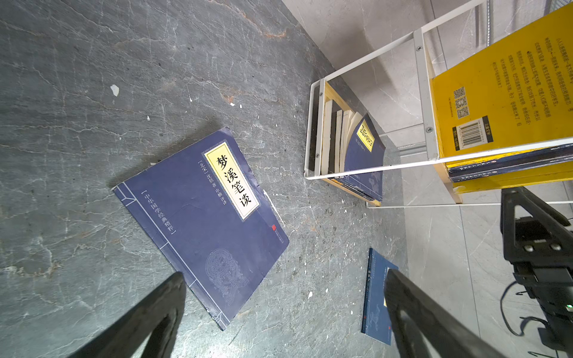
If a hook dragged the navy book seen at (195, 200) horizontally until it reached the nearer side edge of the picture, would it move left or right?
left
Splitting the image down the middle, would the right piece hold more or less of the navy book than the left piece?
less
